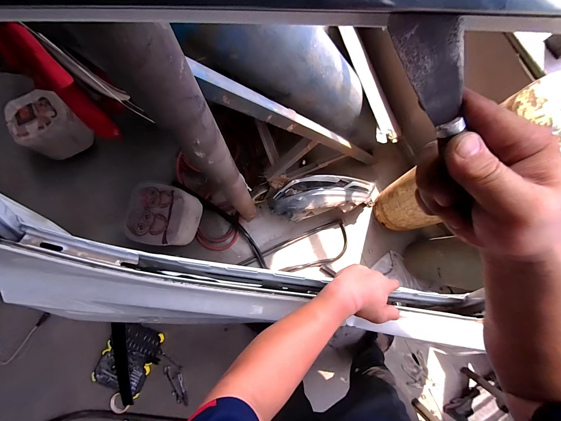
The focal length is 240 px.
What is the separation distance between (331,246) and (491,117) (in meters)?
1.213

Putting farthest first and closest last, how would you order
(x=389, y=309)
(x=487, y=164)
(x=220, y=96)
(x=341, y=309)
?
(x=220, y=96), (x=389, y=309), (x=341, y=309), (x=487, y=164)

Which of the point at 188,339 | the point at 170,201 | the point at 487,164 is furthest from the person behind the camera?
the point at 188,339

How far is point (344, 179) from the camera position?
127.0 centimetres

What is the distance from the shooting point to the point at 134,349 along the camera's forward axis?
3.915ft

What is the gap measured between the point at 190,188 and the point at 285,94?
0.917 meters

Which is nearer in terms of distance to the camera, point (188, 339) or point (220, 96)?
point (220, 96)

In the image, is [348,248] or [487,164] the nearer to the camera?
[487,164]

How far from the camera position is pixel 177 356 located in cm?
120.8

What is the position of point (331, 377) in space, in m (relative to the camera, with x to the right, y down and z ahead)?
(0.257, 0.840, 1.185)

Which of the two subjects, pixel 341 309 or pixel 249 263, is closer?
pixel 341 309

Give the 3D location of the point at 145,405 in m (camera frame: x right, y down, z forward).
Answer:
(-0.656, 0.947, 1.143)

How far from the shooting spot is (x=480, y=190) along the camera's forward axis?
16.2 centimetres

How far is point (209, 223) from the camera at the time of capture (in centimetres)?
130.8

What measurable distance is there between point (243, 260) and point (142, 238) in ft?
1.642

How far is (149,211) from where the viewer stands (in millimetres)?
1090

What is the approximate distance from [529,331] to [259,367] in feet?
0.942

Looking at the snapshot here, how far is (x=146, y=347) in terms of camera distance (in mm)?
1207

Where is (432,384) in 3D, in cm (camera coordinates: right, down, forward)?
(74.9, 85.6, 115.8)

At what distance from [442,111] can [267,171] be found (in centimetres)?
93.4

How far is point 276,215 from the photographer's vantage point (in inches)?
52.84

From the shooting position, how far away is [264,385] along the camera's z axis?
0.961 feet

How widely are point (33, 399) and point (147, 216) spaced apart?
1.277 m
